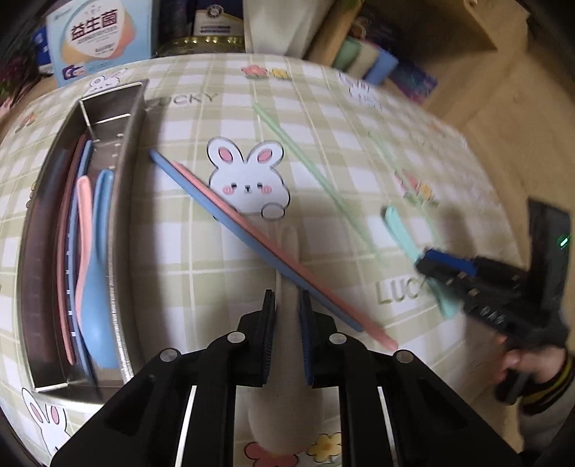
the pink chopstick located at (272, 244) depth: 15.7 centimeters
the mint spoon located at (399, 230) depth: 20.1 centimeters
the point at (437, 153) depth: 33.6 centimeters
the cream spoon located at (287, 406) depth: 8.5 centimeters
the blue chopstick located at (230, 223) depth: 15.8 centimeters
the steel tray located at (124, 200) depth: 12.1 centimeters
